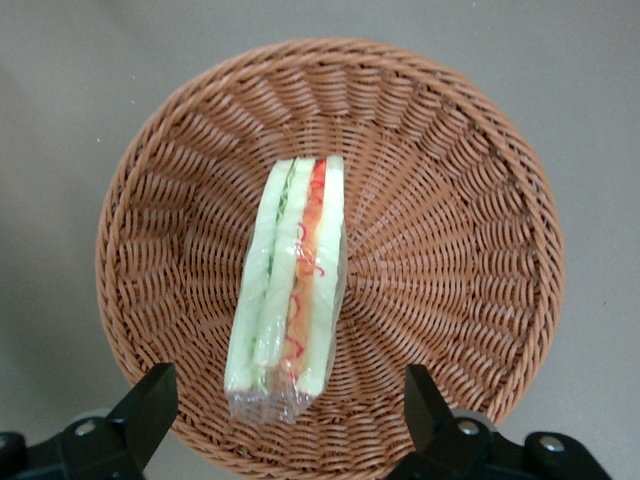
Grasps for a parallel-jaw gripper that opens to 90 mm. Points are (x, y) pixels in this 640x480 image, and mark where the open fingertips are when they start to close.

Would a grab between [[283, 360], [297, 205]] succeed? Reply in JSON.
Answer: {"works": false, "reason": "finger_hits_object"}

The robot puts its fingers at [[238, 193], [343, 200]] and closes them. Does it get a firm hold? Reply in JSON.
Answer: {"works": false, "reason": "slips"}

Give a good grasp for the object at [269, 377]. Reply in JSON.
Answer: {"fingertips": [[211, 283], [369, 287]]}

